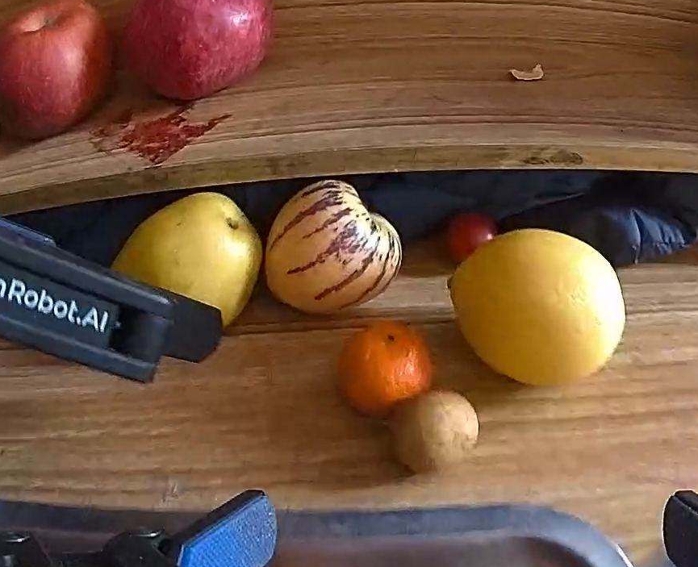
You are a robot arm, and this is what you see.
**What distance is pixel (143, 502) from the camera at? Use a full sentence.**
In camera coordinates, pixel (143, 502) has a depth of 19.9 centimeters.

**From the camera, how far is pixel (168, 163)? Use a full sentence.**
The distance between the lens and pixel (168, 163) is 23.2 centimeters.

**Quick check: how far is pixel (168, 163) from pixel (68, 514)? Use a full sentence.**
Between pixel (168, 163) and pixel (68, 514), the distance is 13.5 centimeters.

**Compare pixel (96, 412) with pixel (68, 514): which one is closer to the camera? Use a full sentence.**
Pixel (96, 412) and pixel (68, 514) differ in depth, and the closer of them is pixel (68, 514).

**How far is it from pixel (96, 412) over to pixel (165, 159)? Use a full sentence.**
Taking depth into account, pixel (96, 412) and pixel (165, 159) are 10.4 centimeters apart.

